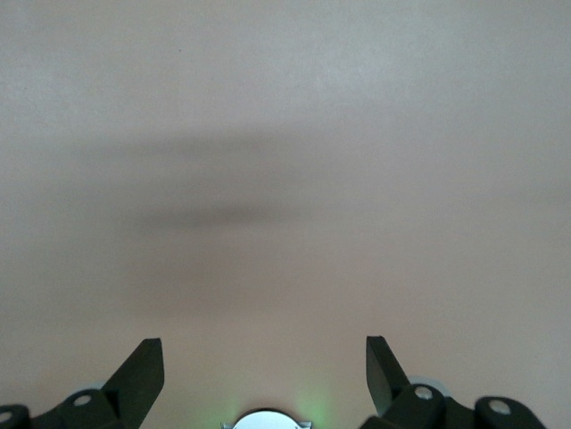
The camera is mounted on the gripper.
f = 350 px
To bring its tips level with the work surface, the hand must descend 16in.
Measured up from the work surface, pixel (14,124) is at 0in.
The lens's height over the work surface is 21in.
